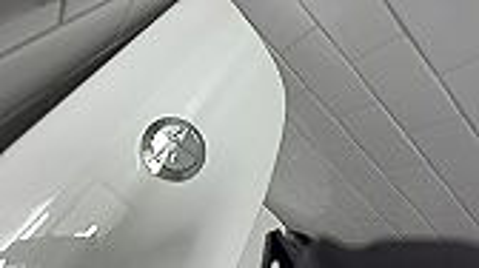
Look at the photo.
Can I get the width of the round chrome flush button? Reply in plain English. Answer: I'd say 2.2 inches.
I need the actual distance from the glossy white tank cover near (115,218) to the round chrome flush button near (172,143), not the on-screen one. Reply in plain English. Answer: approx 2.9 inches
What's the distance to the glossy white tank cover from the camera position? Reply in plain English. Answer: I'd say 7.3 inches.
